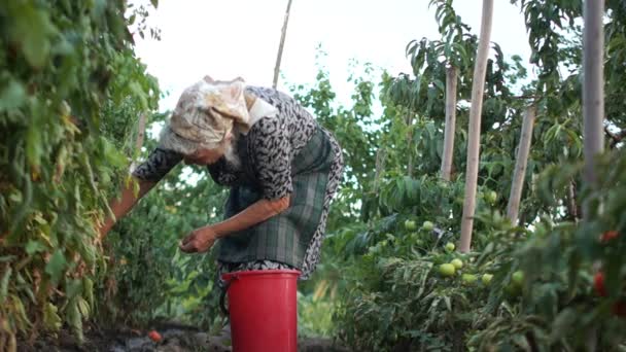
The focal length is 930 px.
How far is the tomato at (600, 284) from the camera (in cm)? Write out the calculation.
Opposite edges: (599, 270), (600, 296)
Physical size ≈ 4.7 cm
Size in pixels = √((600 − 599)² + (296 − 270)²) = 26 px
Distance = focal length × physical size ÷ size in pixels = 930 × 4.7 ÷ 26 = 168.1 cm
